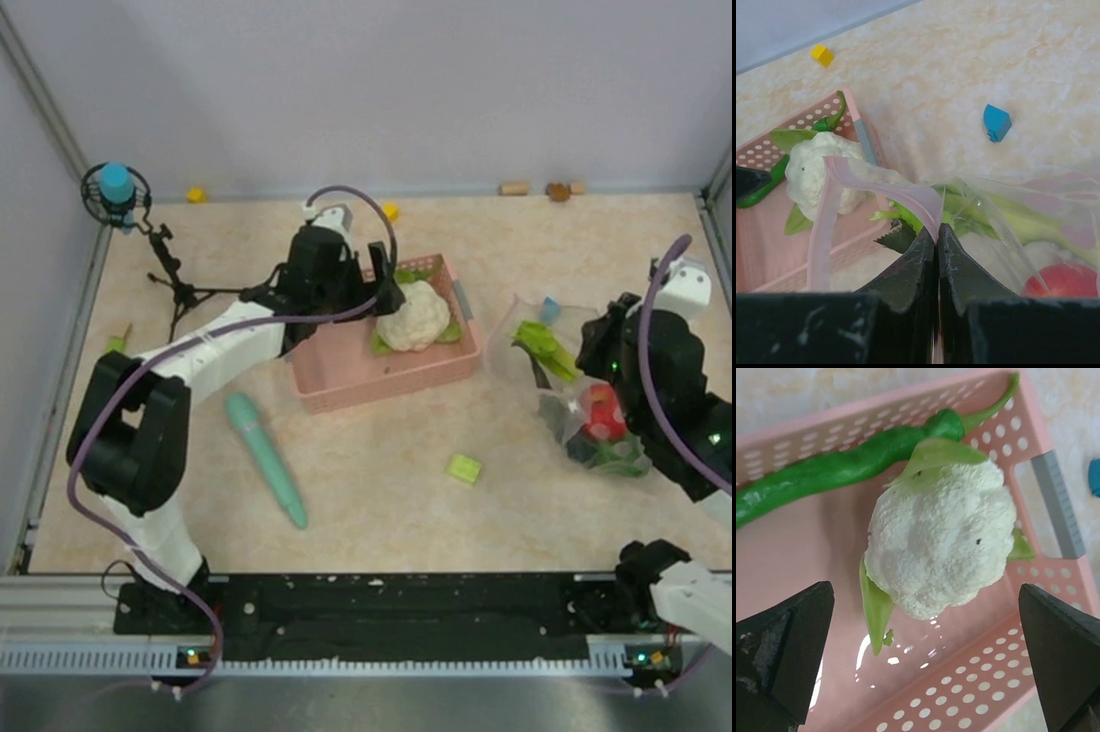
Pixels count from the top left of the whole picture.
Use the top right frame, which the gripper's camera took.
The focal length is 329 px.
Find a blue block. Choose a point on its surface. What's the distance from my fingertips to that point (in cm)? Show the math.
Where the fingertips would meet: at (937, 229), depth ≈ 14.9 cm
Blue block: at (996, 122), depth ≈ 40.4 cm
Forward = object depth − fingertip depth = 40.4 − 14.9 = 25.5 cm
Right of the fingertips ≈ 6.6 cm
Down from the fingertips ≈ -9.6 cm
Straight-line distance = √(forward² + right² + down²) = √(25.5² + 6.6² + (-9.6)²) = 28.0 cm
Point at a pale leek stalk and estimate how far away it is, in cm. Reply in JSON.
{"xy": [1026, 219], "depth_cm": 37.0}
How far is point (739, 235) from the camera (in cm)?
50.8
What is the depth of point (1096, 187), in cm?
37.3
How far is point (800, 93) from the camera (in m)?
0.58
